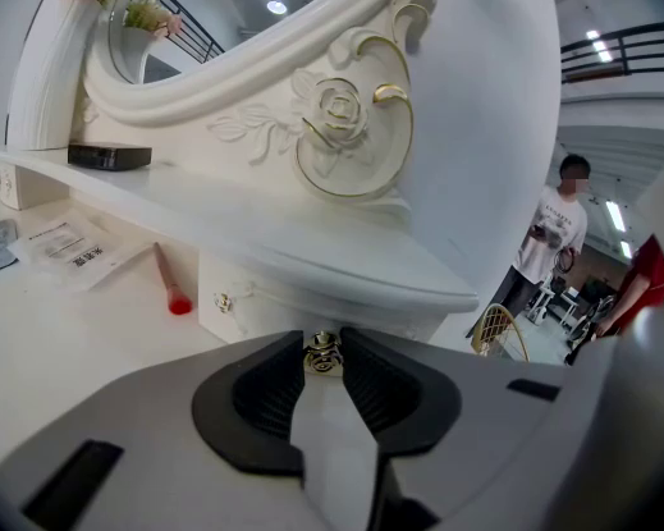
**How far is the red-tipped stick @ (168, 280) from where the picture was taken?
1: 3.3 cm
2: 6.8 cm
3: 14.1 cm**
3

**How far is the small drawer @ (251, 306) from where the picture was taken?
1: 6.5 cm
2: 11.1 cm
3: 18.7 cm
4: 3.9 cm**
2

**How far is the little gold drawer knob @ (323, 355) from where the picture was taken?
1: 15.7 cm
2: 7.8 cm
3: 11.0 cm
4: 22.3 cm**
3

**How far is point (218, 155) from where the picture was taken?
1: 26.8 cm
2: 10.3 cm
3: 16.6 cm
4: 43.2 cm**
3

**How far is point (452, 261) from where the picture was taken?
1: 13.1 cm
2: 28.6 cm**
2

